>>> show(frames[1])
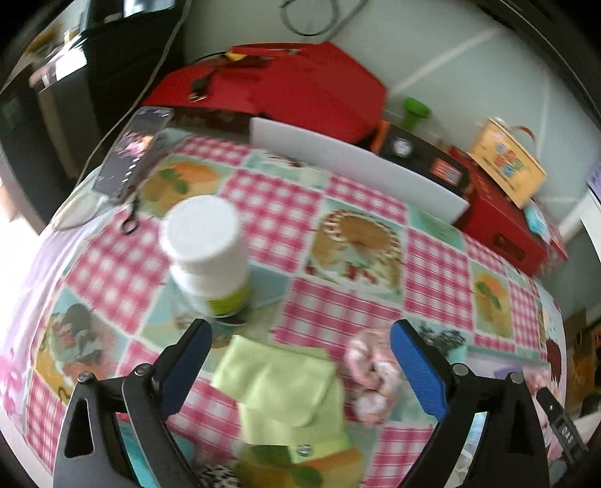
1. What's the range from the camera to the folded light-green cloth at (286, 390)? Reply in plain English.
The depth of the folded light-green cloth at (286, 390) is 15.5cm.
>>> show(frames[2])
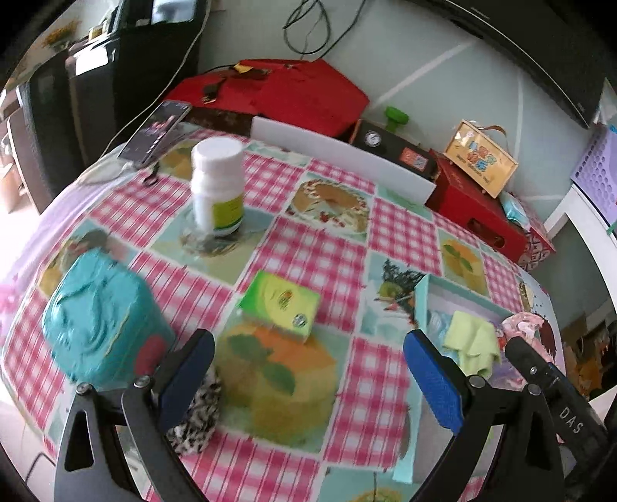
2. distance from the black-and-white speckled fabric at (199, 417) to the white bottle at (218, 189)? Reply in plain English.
Going straight from the black-and-white speckled fabric at (199, 417) to the white bottle at (218, 189) covers 20.0cm.
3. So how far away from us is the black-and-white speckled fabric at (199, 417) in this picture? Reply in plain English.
The black-and-white speckled fabric at (199, 417) sits 13.6cm from the camera.
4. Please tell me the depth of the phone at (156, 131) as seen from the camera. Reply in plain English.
From the lens, the phone at (156, 131) is about 31.5cm away.
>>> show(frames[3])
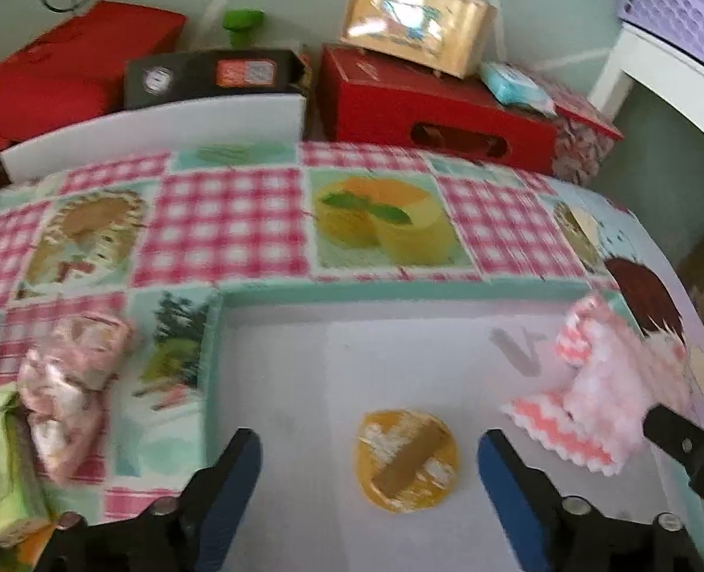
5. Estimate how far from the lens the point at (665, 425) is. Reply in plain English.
The depth of the point at (665, 425) is 11.4cm.
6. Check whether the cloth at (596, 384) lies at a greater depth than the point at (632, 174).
no
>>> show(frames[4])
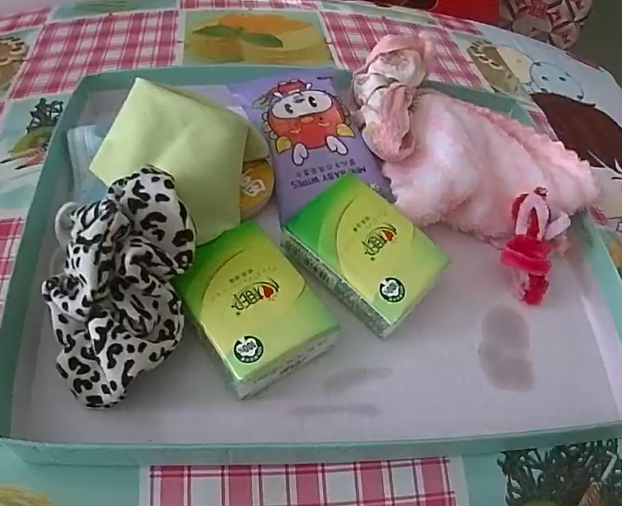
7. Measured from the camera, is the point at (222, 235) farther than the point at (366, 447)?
yes
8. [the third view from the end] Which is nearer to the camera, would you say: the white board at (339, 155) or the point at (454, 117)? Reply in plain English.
From the camera's viewpoint, the closer of the white board at (339, 155) and the point at (454, 117) is the white board at (339, 155).
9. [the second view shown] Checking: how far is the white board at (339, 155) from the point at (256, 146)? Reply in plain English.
The actual distance between the white board at (339, 155) and the point at (256, 146) is close to 16.6cm.
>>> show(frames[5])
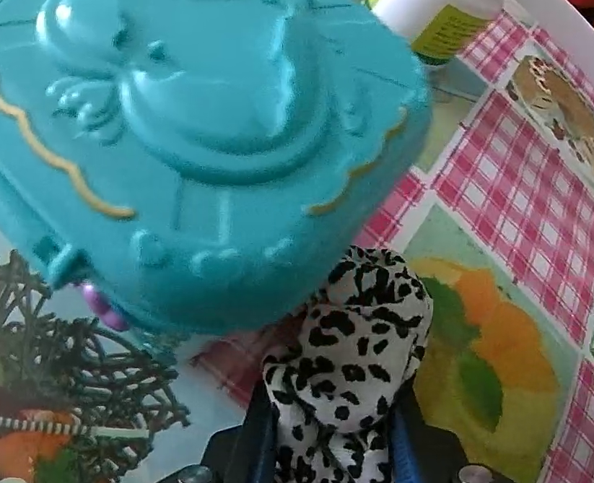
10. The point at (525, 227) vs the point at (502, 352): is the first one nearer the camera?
no
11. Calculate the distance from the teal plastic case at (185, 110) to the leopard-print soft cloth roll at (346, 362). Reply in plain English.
From the teal plastic case at (185, 110) to the leopard-print soft cloth roll at (346, 362) it is 6.7cm.
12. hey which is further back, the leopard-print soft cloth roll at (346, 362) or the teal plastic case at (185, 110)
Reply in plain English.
Between the leopard-print soft cloth roll at (346, 362) and the teal plastic case at (185, 110), the object deeper in the scene is the leopard-print soft cloth roll.
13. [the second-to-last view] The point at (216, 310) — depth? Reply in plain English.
The estimated depth of the point at (216, 310) from the camera is 19.0cm.
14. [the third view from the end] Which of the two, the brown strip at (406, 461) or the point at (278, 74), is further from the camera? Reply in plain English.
Of the pair the brown strip at (406, 461) and the point at (278, 74), the one farther out is the point at (278, 74).
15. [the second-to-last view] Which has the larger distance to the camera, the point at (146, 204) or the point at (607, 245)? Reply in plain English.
Looking at the point at (146, 204) and the point at (607, 245), the one further back is the point at (607, 245).
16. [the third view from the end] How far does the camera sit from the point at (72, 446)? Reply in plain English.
Seen from the camera, the point at (72, 446) lies at a depth of 12.4cm.
